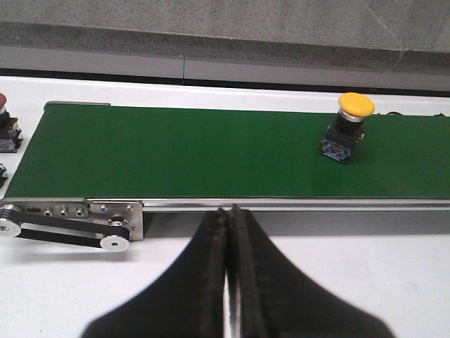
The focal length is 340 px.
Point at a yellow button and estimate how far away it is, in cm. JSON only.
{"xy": [356, 105], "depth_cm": 36.8}
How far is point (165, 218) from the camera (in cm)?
41.0
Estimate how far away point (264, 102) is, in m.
0.602
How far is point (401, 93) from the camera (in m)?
0.671
